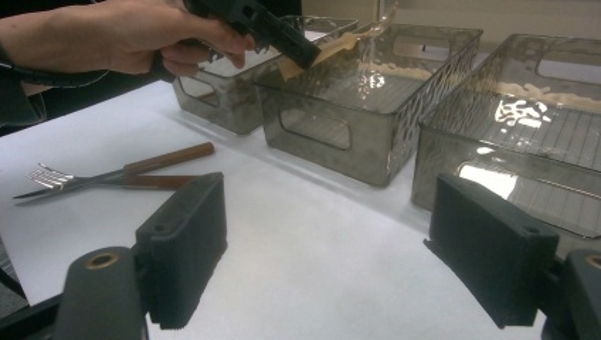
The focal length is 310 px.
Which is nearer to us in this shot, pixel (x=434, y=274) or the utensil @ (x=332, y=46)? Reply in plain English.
In the comparison between pixel (x=434, y=274) and the utensil @ (x=332, y=46), the closer to the camera is pixel (x=434, y=274).
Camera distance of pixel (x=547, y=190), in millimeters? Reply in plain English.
The range from the camera to pixel (x=547, y=190) is 260 millimeters.
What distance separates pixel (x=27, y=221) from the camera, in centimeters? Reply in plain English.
From where the picture was taken, pixel (x=27, y=221) is about 29.1 centimeters away.
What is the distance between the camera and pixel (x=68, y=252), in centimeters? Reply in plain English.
Relative to the camera, pixel (x=68, y=252) sits at a depth of 25.6 centimeters.
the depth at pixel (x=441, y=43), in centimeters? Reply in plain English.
The depth of pixel (x=441, y=43) is 42.0 centimeters.
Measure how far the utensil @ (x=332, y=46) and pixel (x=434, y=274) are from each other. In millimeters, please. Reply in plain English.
The Euclidean distance from the utensil @ (x=332, y=46) to pixel (x=434, y=274) measures 216 millimeters.
